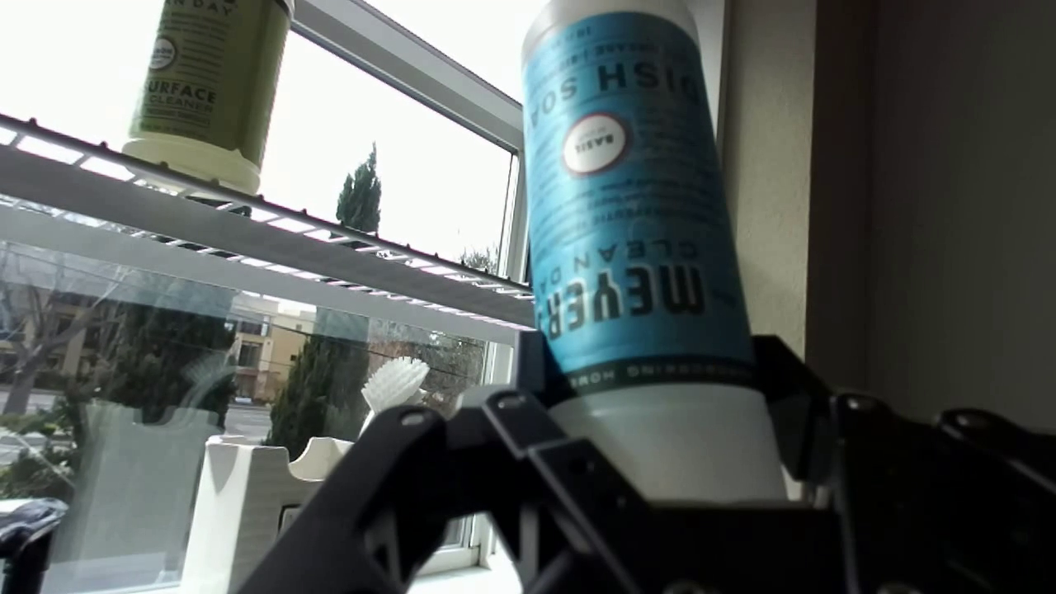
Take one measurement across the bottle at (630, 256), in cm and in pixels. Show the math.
Actual size ≈ 5.3 cm
Edges: (532, 275), (732, 237)
Size in pixels = √((732 − 532)² + (275 − 237)²) = 204 px
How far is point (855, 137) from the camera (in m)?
0.865
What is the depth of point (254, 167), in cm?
33.4
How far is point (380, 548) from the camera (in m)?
0.090
